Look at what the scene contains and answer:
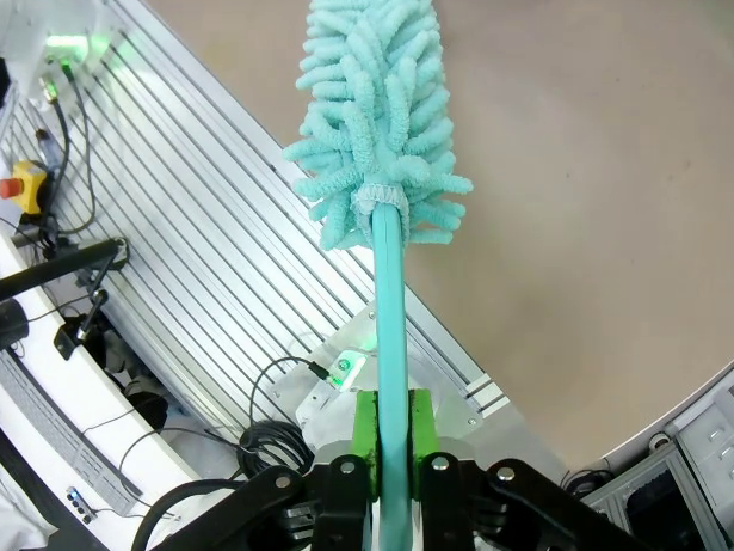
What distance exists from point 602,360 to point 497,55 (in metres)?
0.311

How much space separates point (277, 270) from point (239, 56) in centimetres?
30.2

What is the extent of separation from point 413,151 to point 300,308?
18.82 inches

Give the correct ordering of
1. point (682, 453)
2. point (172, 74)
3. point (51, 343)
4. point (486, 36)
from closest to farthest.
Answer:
point (486, 36)
point (172, 74)
point (51, 343)
point (682, 453)

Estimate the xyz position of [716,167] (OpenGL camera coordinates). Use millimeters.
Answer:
(336, 107, -307)

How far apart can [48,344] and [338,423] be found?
56.1cm

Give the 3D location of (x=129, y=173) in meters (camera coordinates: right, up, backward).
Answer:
(-0.375, 0.163, -0.598)

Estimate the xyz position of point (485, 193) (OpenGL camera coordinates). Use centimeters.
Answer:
(10.5, 7.4, -37.0)

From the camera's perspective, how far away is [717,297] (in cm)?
34.1

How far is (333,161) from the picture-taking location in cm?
15.1

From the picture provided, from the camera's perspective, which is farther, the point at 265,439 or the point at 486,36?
the point at 265,439

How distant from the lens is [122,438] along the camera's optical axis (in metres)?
0.632

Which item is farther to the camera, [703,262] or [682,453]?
[682,453]

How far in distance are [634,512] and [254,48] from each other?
63.08 inches

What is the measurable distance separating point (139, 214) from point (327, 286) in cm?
32.9

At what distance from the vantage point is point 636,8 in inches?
11.17

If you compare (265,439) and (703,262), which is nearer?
(703,262)

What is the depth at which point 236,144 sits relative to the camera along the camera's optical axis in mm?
552

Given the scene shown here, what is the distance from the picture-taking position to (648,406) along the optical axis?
39.2cm

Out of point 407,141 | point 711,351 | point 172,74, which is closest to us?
point 407,141

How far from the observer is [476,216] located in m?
0.378

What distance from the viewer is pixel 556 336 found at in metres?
0.394

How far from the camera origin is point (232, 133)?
549 mm
